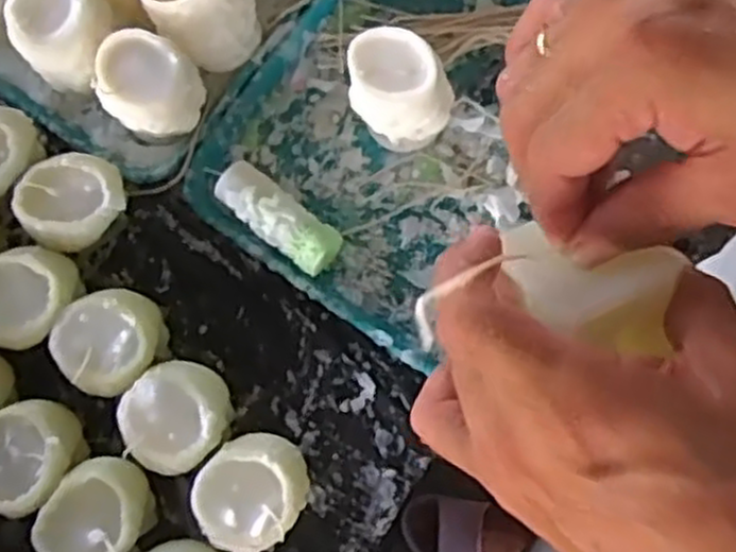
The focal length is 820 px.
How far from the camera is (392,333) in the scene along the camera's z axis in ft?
2.047

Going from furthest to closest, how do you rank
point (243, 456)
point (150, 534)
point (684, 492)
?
point (150, 534)
point (243, 456)
point (684, 492)

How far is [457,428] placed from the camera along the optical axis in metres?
0.289

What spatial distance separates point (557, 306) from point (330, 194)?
1.356ft

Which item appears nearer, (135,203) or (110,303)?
(110,303)

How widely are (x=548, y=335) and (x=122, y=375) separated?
0.423 meters

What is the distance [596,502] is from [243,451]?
371 mm

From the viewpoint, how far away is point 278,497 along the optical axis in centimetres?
55.8

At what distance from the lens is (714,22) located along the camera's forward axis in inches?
8.53

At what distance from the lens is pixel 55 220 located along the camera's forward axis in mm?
613

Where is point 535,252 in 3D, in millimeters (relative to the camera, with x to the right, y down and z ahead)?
(58, -8, 282)

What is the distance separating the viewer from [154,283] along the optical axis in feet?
2.186

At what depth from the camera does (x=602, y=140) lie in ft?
0.778

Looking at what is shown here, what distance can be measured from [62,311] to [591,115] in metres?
0.470

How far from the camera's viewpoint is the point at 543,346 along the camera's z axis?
0.758 ft

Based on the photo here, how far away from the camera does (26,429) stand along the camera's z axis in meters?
0.586

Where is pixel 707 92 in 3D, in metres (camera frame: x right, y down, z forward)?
(0.092, -0.049, 0.217)

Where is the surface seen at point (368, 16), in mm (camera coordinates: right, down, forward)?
(0, -222, 691)

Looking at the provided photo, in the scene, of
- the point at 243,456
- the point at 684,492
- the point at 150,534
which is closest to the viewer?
the point at 684,492

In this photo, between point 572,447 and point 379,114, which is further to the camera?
point 379,114

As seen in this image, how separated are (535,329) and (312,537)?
1.412 ft

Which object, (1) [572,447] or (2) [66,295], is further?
(2) [66,295]

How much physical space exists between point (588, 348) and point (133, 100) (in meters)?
0.446
